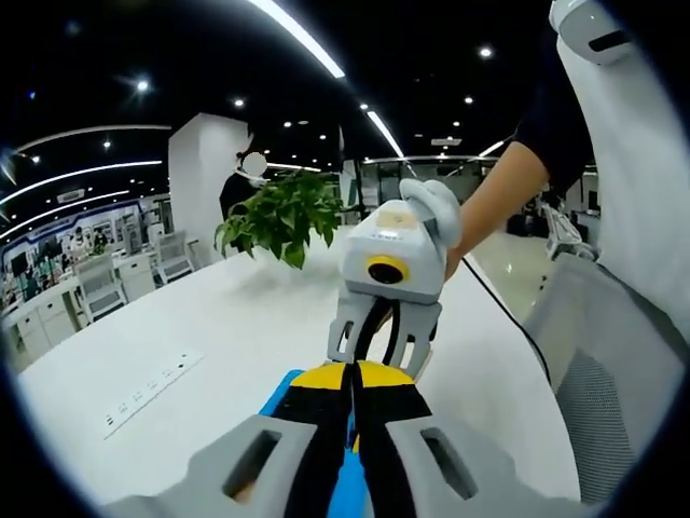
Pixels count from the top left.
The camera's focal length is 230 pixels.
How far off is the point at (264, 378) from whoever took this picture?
roughly 296 mm
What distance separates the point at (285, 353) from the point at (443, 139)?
roughly 6101 mm
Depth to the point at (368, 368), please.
roughly 103 mm
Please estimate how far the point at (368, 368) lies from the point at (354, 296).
roughly 86 mm
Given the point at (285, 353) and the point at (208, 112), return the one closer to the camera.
the point at (285, 353)
